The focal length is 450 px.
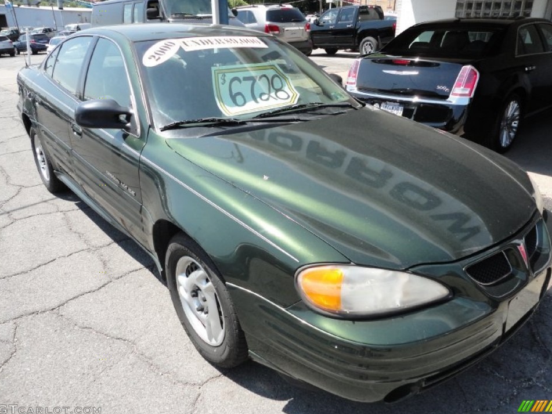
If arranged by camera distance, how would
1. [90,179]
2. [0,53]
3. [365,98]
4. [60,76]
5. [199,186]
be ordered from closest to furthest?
[199,186] < [90,179] < [60,76] < [365,98] < [0,53]

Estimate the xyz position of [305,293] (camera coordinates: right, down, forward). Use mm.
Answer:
(110, 321, 1673)

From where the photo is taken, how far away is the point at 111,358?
2416mm

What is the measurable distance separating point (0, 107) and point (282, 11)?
8537 millimetres

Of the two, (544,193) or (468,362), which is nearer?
(468,362)

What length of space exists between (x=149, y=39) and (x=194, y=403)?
84.9 inches

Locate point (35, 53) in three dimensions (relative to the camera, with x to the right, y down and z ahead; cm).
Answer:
(-1699, -1088, 3199)

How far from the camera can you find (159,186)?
7.59 feet

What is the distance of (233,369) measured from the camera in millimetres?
2308

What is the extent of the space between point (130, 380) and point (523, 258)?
194cm

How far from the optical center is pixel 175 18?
32.6ft

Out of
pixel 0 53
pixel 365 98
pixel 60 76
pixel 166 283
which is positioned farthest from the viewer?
pixel 0 53

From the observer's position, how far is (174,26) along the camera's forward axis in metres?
3.19

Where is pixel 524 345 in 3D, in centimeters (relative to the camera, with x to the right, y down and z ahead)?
(132, 74, 240)

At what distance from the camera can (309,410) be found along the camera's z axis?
206 centimetres

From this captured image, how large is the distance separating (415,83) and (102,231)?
3.46 m

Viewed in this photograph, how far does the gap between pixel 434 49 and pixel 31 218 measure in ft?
15.5

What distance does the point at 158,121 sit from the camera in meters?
2.48

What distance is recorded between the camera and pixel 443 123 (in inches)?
182

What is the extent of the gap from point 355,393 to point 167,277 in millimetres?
1245

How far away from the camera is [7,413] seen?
82.7 inches

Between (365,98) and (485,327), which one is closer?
(485,327)

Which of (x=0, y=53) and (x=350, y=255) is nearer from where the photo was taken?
(x=350, y=255)
